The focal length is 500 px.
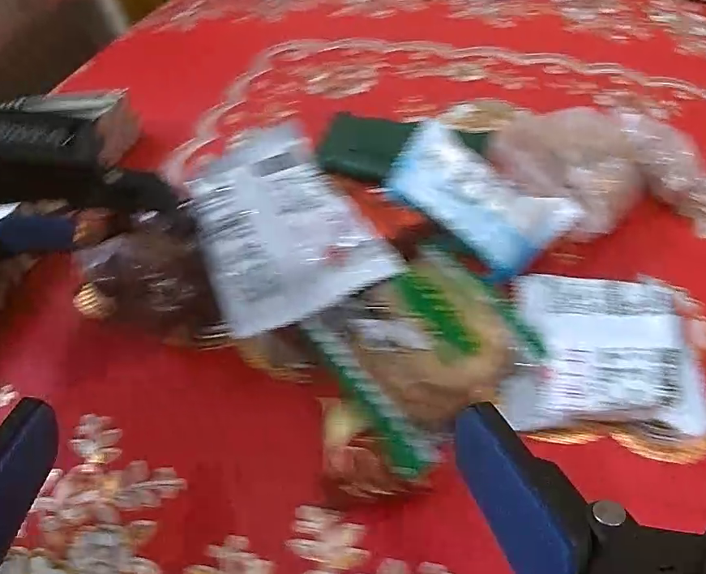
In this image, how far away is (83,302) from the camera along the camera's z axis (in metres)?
0.227

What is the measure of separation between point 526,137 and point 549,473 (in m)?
0.189

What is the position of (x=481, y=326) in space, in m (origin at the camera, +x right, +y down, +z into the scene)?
(0.045, 0.013, 0.167)

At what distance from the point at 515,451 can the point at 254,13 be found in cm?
47.6

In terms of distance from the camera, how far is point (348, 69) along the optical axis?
0.334m

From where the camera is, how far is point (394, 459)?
0.144 meters

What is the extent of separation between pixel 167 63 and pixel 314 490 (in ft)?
1.268

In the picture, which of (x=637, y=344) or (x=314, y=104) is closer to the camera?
(x=637, y=344)

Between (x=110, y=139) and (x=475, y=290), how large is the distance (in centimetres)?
24.7

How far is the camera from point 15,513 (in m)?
0.076

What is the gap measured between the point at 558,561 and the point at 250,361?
150 millimetres

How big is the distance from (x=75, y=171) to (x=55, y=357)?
0.386 ft

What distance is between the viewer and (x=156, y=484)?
0.547 ft

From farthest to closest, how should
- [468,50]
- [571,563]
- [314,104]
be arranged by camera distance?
[468,50], [314,104], [571,563]

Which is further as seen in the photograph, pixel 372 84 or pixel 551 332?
pixel 372 84

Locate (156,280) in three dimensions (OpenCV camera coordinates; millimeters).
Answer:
(-74, -2, 179)

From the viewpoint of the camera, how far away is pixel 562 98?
288mm

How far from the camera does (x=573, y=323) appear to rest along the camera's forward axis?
0.563 ft

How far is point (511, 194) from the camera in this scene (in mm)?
199

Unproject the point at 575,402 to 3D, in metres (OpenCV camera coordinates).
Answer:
(0.078, 0.039, 0.157)

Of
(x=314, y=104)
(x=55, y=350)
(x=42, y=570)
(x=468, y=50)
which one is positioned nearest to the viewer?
(x=42, y=570)

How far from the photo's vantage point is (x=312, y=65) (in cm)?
34.6

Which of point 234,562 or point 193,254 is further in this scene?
point 193,254
